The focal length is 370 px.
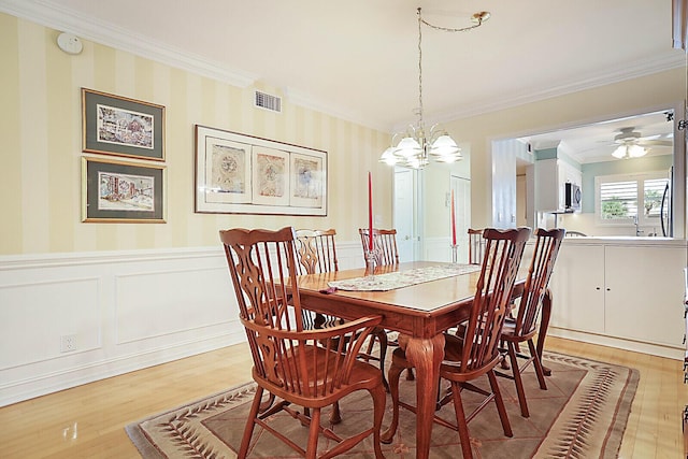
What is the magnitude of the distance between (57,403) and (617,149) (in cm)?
595

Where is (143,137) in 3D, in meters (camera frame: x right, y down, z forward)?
(-1.52, -0.70, 2.79)

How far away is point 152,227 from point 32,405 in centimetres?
131

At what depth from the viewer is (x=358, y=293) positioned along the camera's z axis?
5.81 ft

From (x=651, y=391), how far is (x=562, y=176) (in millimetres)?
3317

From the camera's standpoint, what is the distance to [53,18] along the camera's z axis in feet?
7.78

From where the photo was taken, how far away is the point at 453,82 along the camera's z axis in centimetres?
355

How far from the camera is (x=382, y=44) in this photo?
2840mm

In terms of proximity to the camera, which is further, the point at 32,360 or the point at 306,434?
the point at 32,360

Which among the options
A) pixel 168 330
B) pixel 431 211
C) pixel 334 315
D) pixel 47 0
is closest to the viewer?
pixel 334 315

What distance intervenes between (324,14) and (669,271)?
3366mm

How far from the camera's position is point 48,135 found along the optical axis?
7.79 ft

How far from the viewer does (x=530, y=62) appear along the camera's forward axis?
3.13m

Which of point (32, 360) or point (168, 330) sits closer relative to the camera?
point (32, 360)

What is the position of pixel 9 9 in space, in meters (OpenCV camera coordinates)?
(-2.03, -1.34, 2.23)

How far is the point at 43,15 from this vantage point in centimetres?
234

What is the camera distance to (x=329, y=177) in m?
4.26

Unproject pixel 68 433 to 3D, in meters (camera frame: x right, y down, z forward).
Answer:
(-1.42, 1.05, 1.89)

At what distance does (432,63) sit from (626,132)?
2.66 metres

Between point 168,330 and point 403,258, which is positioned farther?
point 403,258

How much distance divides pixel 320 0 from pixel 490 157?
8.66ft

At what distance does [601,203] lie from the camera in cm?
542

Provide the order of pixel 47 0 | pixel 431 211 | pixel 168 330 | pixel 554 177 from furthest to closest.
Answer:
pixel 431 211 > pixel 554 177 > pixel 168 330 > pixel 47 0
